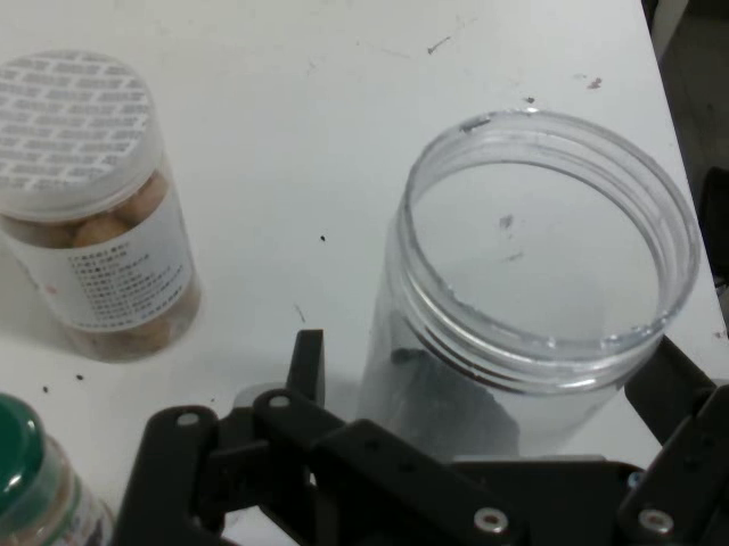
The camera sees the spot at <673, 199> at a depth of 15.0 cm.
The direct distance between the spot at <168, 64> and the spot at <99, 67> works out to 18.0 cm.
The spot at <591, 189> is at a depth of 15.8 cm.
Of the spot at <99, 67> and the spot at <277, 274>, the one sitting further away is the spot at <277, 274>.
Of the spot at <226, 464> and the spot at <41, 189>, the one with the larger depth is the spot at <41, 189>.
